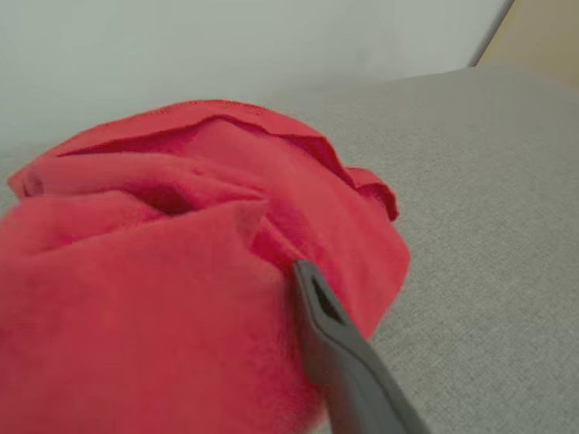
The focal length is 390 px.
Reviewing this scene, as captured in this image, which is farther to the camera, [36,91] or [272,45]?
[272,45]

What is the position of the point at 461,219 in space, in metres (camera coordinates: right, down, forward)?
(0.120, 0.003, 0.296)

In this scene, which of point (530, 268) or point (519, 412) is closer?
point (519, 412)

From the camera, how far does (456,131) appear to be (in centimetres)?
40.4

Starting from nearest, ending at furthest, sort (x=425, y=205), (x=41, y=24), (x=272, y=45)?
(x=425, y=205) < (x=41, y=24) < (x=272, y=45)

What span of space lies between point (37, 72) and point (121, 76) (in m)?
0.10

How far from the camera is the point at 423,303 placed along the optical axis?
0.749ft

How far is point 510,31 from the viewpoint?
0.82 metres

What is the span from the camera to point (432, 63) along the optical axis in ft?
2.92

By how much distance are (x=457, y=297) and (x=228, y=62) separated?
0.48 metres

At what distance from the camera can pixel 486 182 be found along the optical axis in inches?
13.49

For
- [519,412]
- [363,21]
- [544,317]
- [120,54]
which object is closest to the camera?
[519,412]

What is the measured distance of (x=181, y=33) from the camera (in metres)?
0.50

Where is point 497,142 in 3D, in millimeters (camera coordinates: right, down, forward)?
(196, -70, 404)

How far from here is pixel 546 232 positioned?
0.31m

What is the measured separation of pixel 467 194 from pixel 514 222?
3.7cm

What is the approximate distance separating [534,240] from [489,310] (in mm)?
93

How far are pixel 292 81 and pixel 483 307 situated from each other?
535mm

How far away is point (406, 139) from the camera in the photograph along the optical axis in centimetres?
36.9

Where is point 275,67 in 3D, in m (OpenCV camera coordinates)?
(-0.025, -0.240, 0.637)

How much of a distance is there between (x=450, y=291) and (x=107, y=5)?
1.497 ft

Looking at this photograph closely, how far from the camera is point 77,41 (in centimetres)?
42.5
